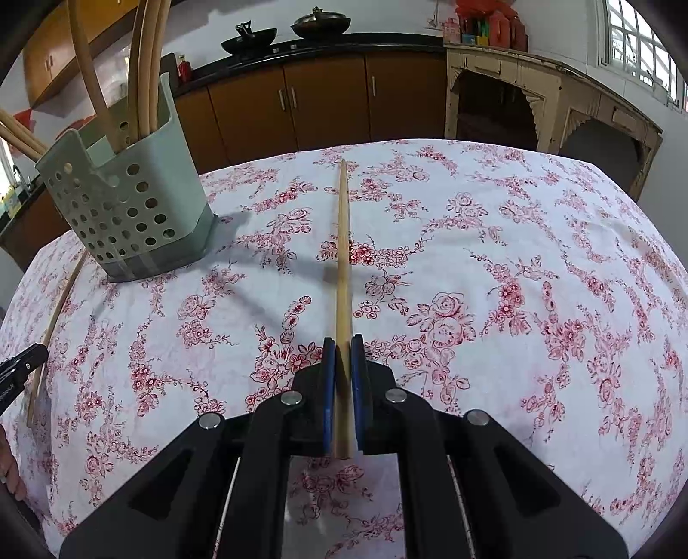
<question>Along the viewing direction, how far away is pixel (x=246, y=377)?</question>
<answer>The depth is 124 millimetres.</answer>
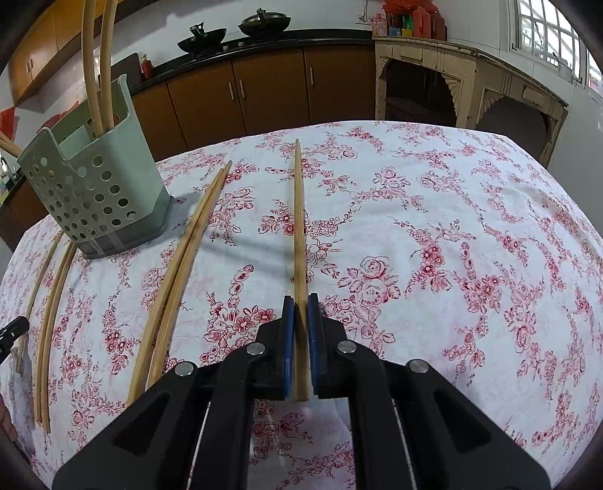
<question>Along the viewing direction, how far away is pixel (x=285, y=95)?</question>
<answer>The depth is 1095 millimetres.</answer>
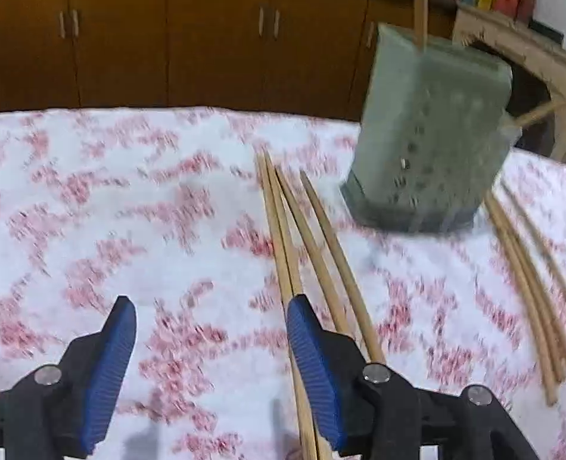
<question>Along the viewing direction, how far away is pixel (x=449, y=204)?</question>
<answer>The depth is 280 millimetres.</answer>
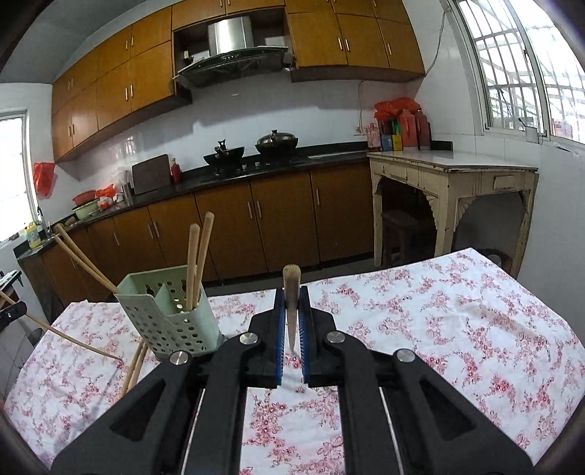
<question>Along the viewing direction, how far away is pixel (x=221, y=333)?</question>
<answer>The depth is 335 millimetres.</answer>
